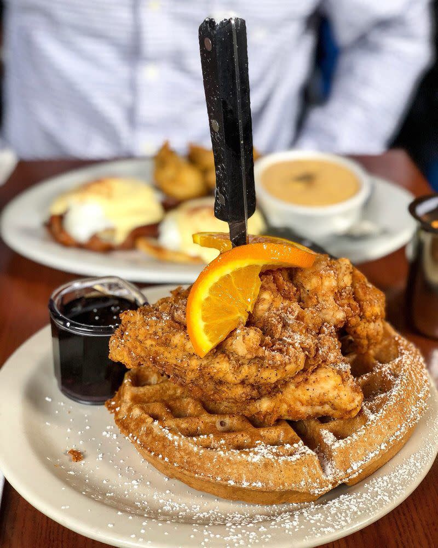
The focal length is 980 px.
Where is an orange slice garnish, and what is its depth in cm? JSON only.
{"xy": [235, 288], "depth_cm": 49.1}
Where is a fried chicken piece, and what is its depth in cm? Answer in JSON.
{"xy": [268, 345], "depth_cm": 49.1}
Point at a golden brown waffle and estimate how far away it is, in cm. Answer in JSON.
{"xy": [277, 444], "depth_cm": 50.7}
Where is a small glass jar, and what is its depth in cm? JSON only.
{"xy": [89, 335], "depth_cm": 57.2}
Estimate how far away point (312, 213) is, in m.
0.808
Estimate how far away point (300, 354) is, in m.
0.487
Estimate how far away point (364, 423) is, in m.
0.512
